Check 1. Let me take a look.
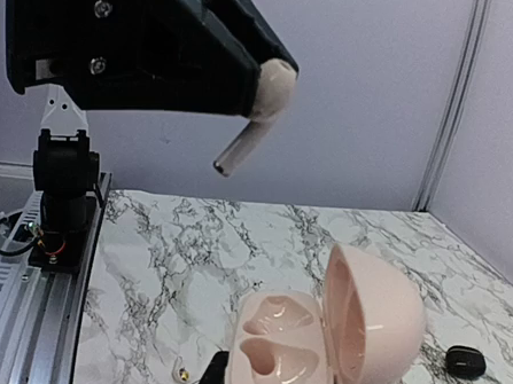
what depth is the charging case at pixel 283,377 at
Close to 7.3 cm.
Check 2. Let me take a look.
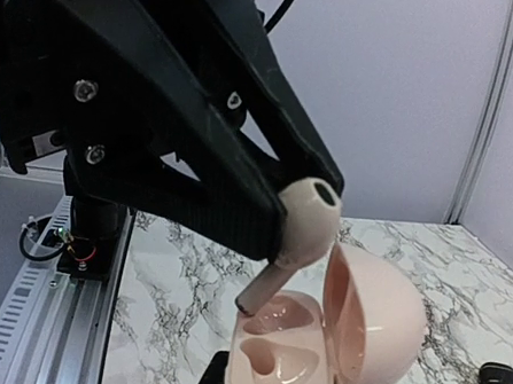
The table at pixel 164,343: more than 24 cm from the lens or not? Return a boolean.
True
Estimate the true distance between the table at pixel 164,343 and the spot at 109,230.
They're about 19.4 cm apart.
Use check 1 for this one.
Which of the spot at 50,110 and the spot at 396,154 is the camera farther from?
The spot at 396,154 is more distant.
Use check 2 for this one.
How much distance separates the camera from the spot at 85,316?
Somewhere near 39.6 cm.
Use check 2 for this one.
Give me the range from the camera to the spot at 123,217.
The camera is 59.3 cm from the spot at 123,217.
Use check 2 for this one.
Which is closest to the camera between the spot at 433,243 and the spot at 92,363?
The spot at 92,363 is nearer the lens.
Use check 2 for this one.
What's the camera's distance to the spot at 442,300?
It's about 54.9 cm away.
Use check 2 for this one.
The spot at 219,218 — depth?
Close to 8.1 cm.
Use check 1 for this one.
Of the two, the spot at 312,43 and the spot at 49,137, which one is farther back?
The spot at 312,43, I'd say.
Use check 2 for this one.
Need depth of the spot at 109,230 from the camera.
Around 51.5 cm.
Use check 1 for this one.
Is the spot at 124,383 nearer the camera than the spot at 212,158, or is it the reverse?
The spot at 124,383.
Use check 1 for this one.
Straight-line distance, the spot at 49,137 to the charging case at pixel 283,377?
I get 46.3 cm.
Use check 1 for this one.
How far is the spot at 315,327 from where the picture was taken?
8.4 cm or so.
